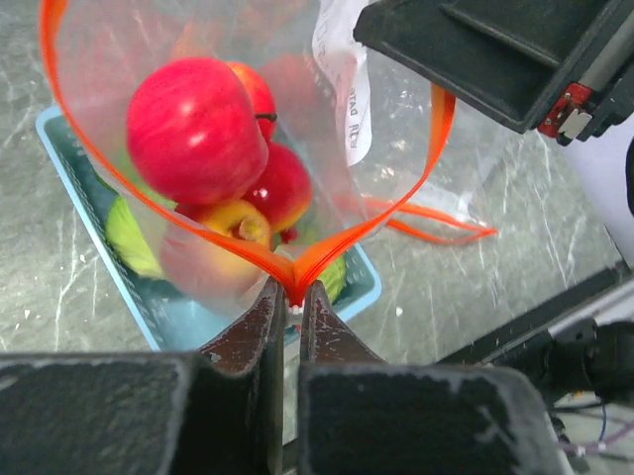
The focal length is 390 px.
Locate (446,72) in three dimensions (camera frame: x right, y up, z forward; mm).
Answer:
(52, 67, 154)

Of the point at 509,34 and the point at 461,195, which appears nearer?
the point at 509,34

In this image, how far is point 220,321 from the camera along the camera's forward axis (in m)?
0.403

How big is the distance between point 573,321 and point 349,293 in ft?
1.207

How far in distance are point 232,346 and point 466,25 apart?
14.2 centimetres

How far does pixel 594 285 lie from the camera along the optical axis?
0.593m

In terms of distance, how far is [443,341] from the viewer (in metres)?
0.479

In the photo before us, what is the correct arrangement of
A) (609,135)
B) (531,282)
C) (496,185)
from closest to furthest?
(531,282) → (496,185) → (609,135)

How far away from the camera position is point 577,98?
0.451ft

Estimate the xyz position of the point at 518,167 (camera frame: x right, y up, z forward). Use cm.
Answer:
(32.4, 11.6, 61.7)

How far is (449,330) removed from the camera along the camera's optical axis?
1.597 ft

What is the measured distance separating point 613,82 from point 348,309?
0.887ft

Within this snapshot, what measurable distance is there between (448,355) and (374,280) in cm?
18.0

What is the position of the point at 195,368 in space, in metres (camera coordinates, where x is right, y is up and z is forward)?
(-0.010, -0.011, 0.034)

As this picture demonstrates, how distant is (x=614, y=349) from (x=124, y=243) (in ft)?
1.645

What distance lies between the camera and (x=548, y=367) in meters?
0.496

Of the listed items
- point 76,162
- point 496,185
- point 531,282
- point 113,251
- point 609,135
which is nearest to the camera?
point 113,251

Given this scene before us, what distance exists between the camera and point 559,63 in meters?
0.131

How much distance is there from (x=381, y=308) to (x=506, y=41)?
14.35 inches

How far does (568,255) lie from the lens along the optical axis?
591 millimetres

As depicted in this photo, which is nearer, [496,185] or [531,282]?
[531,282]

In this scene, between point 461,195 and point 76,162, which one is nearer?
point 76,162

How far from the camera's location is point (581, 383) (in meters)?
0.459
